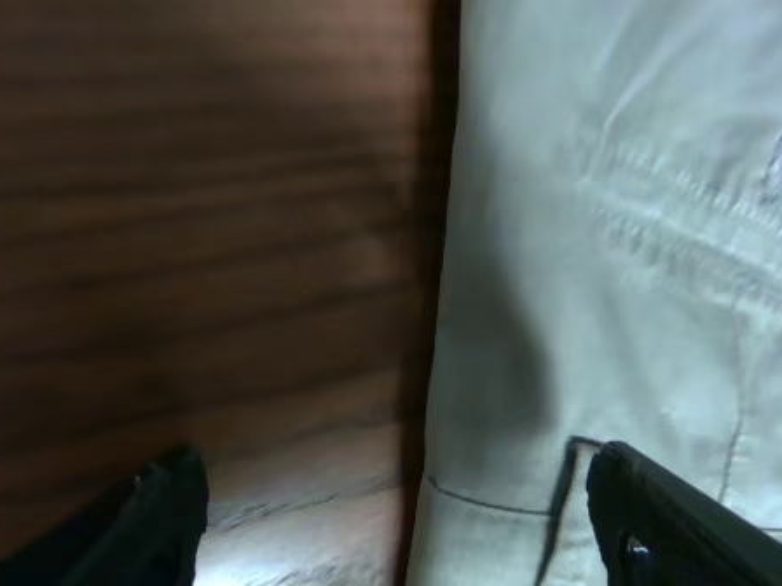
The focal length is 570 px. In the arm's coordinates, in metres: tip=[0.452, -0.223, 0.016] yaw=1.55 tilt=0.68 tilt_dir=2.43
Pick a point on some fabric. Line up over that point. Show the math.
Fabric: at (697, 295)
Going straight down, the gripper lands at: (347, 445)
Gap right in the image ≈ 0.093 m
Gap up in the image ≈ 0.032 m
Image right, in the arm's axes = (cos(yaw), sin(yaw)) = (cos(1.55), sin(1.55)) = (0.021, 1.000)
Image up, in the arm's axes = (-sin(yaw), cos(yaw)) = (-1.000, 0.021)
Move = gap right · image right + gap up · image up = 0.093 · (0.021, 1.000) + 0.032 · (-1.000, 0.021) = (-0.030, 0.094) m
New position = tip + move = (0.452, -0.223) + (-0.030, 0.094) = (0.422, -0.129) m
Length of the move = √((-0.030)² + 0.094²) = 0.099 m
Lined up to begin with (within 0.02 m)? 0.099 ≥ 0.02, so no
